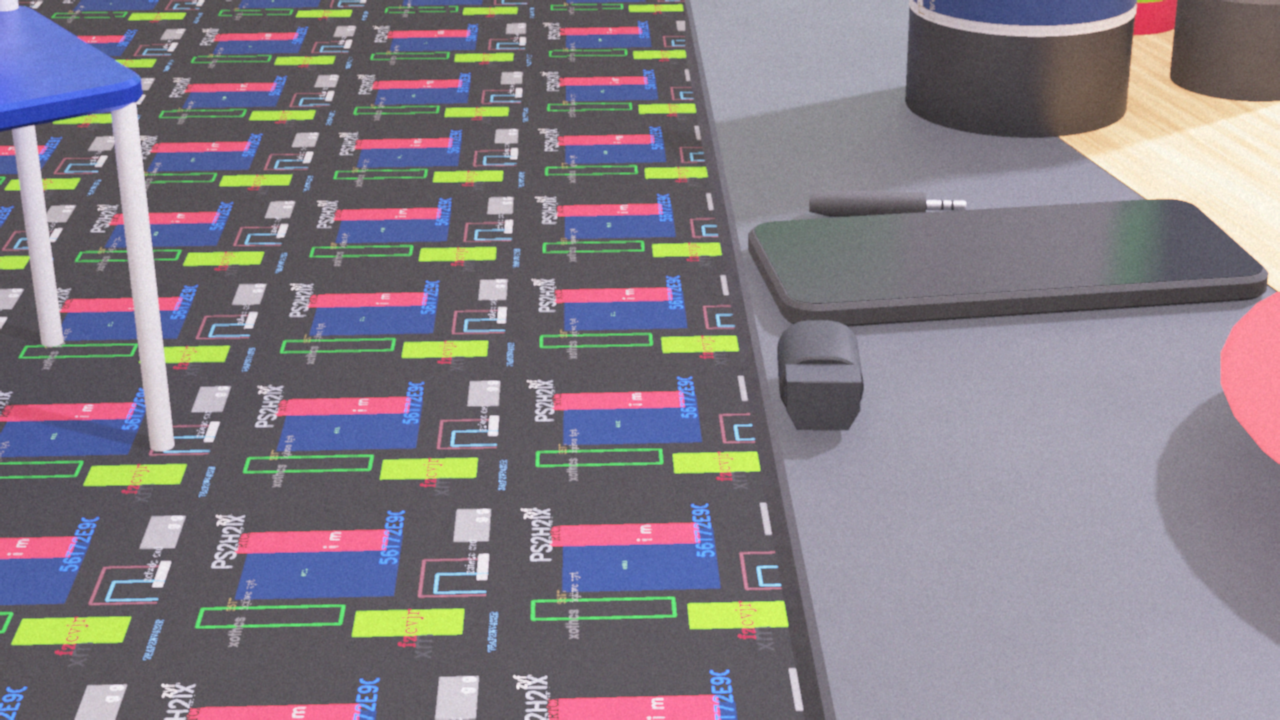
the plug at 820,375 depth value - 57 cm
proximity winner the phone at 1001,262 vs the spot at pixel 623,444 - The phone at 1001,262
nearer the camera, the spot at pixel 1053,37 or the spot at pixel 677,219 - The spot at pixel 1053,37
